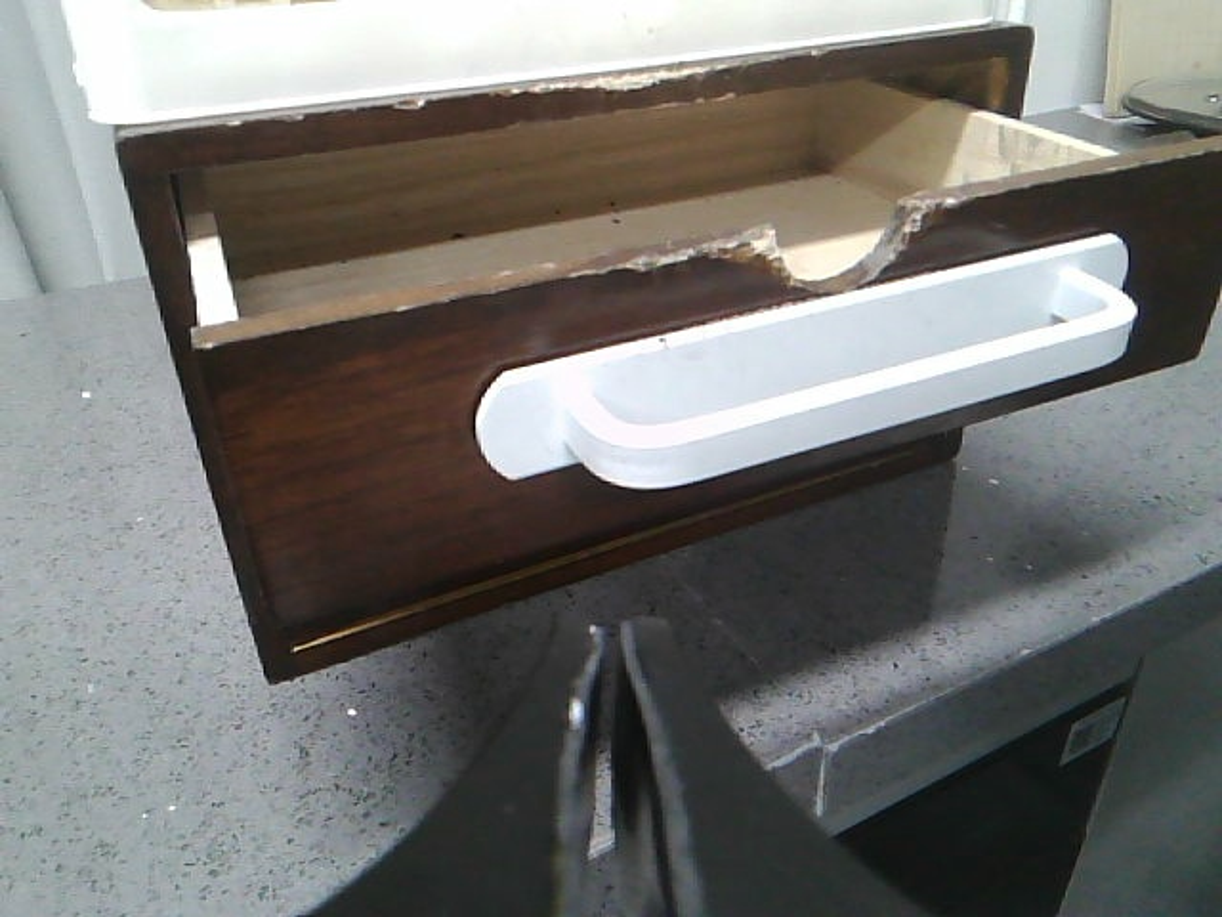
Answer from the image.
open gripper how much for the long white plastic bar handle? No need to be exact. 4 centimetres.
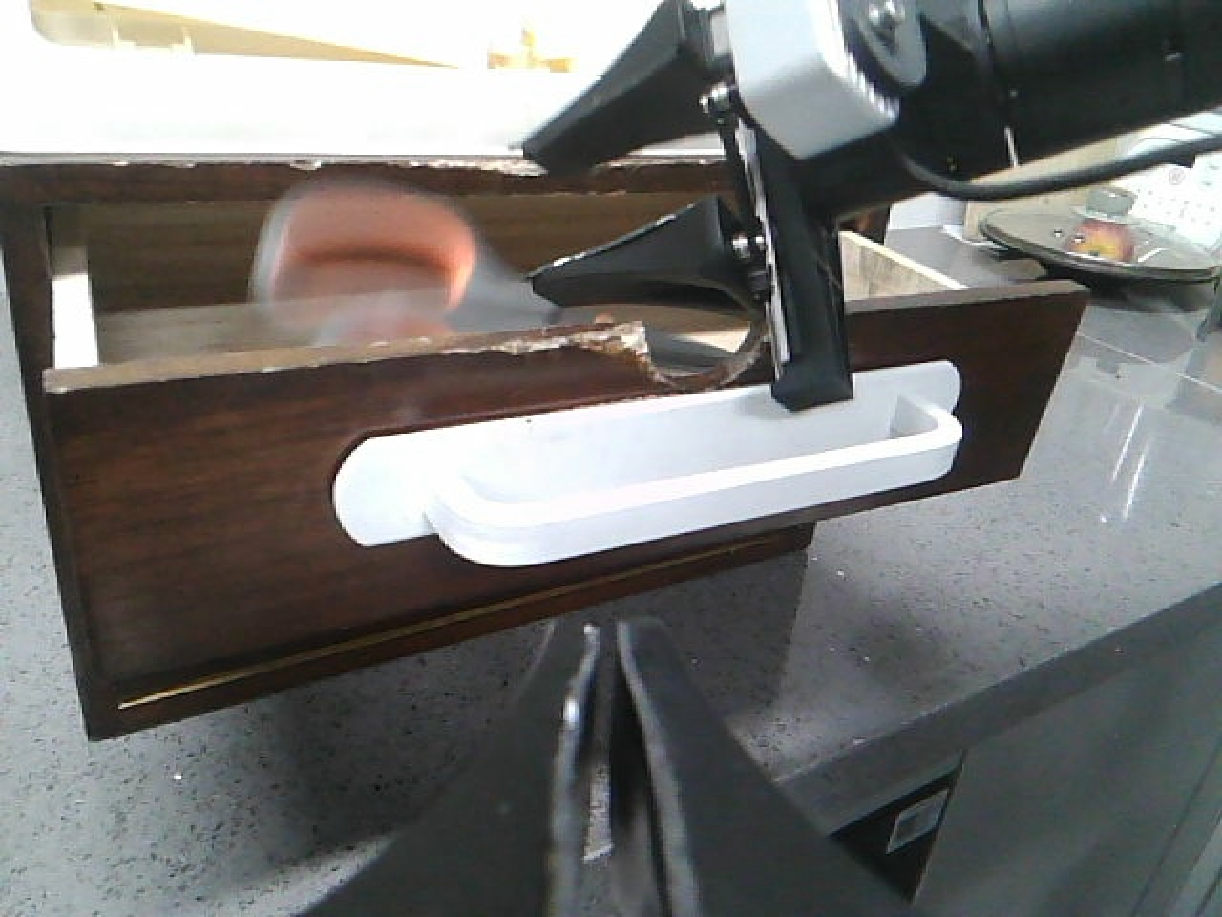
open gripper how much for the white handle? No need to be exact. 4 centimetres.
